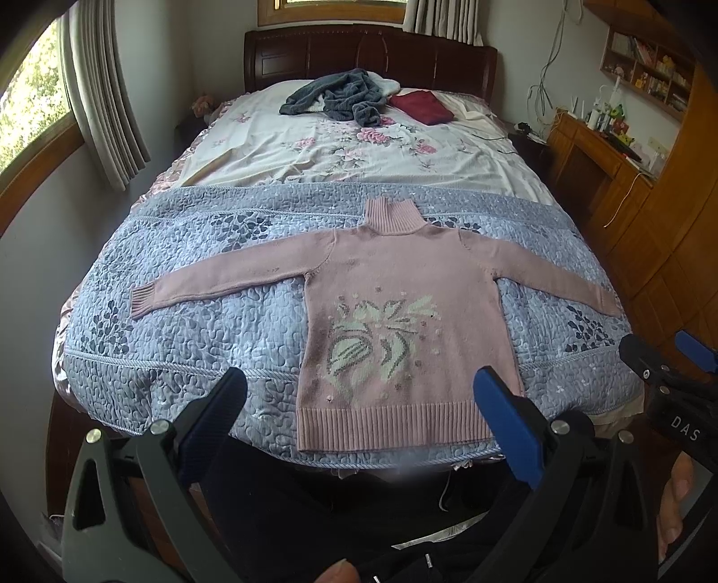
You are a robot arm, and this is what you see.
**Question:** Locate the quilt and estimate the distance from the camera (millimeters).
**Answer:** 202,323, 508 mm

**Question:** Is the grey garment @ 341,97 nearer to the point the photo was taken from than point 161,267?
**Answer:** no

